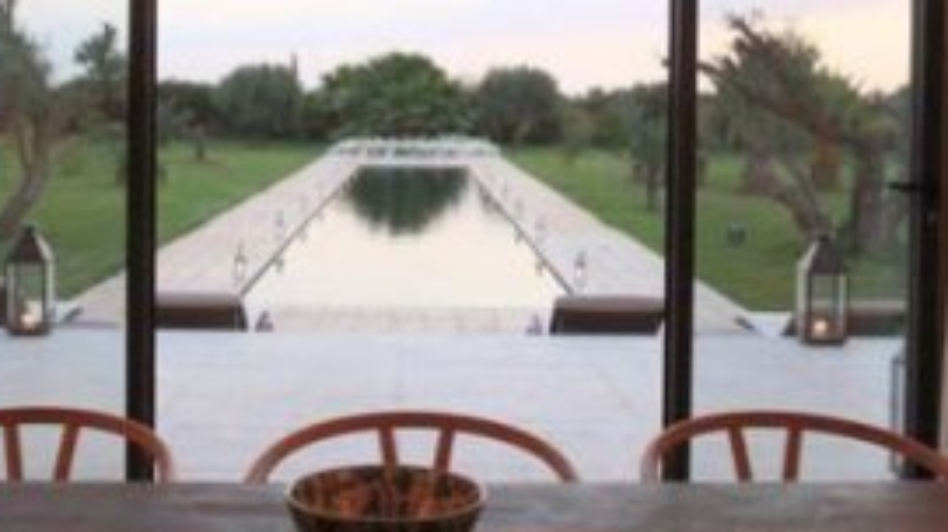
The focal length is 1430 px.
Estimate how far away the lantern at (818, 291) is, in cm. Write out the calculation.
Opposite edges: (821, 236), (820, 345)
Real span: about 27.8 cm
Span in the image = sqrt((821 - 820)^2 + (345 - 236)^2) = 109 px
Depth = focal length * real span / span in the image = 1430 * 27.8 / 109 = 364.7 cm
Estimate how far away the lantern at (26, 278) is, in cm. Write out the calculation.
Opposite edges: (29, 221), (31, 336)
Real span: about 28.8 cm
Span in the image = sqrt((31 - 29)^2 + (336 - 221)^2) = 115 px
Depth = focal length * real span / span in the image = 1430 * 28.8 / 115 = 358.1 cm
